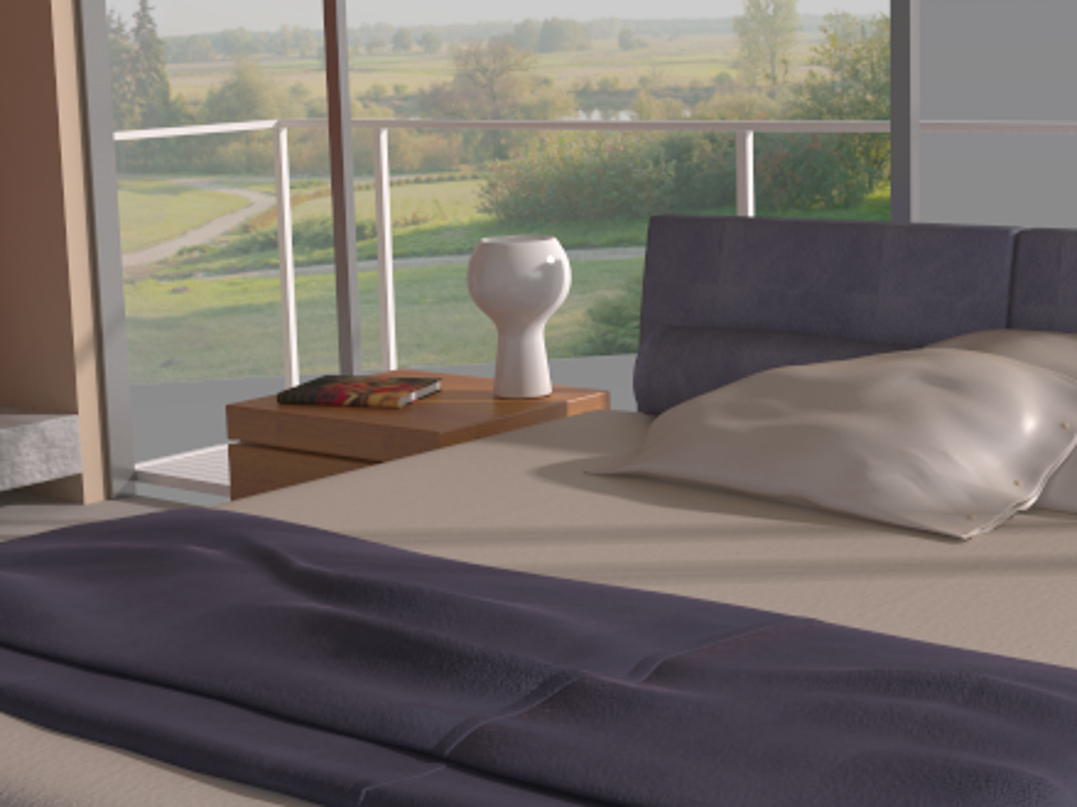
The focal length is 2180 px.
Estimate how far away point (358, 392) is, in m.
4.760
